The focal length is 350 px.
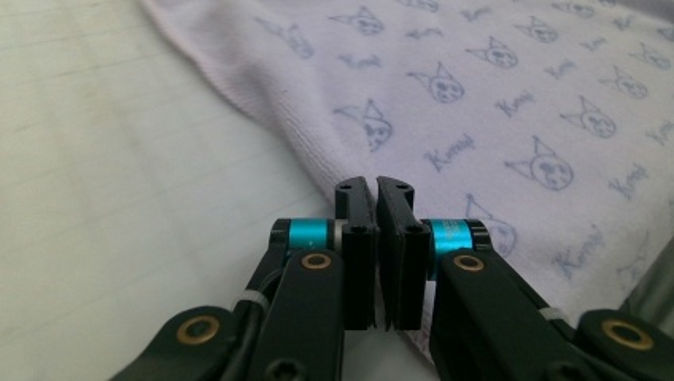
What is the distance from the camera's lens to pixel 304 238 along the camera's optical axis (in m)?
0.080

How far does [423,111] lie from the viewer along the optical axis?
0.154 m

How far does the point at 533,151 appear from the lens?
0.508 ft

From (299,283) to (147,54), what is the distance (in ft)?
0.453

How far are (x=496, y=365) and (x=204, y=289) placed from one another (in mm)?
76

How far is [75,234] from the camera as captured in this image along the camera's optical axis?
0.325 feet

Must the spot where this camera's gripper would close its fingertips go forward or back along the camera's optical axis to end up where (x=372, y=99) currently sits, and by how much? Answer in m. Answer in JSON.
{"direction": "forward", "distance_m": 0.037}

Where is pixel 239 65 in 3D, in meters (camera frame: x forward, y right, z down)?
(0.144, -0.041, -0.052)

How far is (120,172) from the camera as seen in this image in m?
0.113

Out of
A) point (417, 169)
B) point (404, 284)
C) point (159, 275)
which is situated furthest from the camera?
point (417, 169)

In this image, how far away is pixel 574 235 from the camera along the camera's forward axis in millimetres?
119

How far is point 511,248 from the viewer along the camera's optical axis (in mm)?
107

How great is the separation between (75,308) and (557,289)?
13.2cm

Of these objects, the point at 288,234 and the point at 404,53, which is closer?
the point at 288,234

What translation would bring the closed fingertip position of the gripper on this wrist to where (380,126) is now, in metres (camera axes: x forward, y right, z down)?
(0.025, 0.008, -0.033)

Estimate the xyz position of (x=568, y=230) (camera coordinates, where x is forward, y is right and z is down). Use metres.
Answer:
(0.120, 0.081, 0.014)

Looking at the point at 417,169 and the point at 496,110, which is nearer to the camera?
the point at 417,169

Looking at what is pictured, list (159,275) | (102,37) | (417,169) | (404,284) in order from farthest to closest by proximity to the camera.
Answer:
(102,37) → (417,169) → (159,275) → (404,284)

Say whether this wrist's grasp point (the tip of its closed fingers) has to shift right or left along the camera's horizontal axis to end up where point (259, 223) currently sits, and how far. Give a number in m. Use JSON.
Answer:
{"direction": "left", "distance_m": 0.035}

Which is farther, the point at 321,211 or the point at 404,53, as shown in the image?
the point at 404,53

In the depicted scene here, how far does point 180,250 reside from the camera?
0.334 ft

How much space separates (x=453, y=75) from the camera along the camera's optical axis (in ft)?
0.574

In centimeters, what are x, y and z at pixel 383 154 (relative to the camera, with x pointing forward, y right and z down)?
(12.7, 1.7, -1.3)

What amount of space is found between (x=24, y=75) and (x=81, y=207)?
0.228ft

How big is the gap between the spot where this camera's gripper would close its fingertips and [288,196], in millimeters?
28

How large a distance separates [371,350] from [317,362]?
0.047 metres
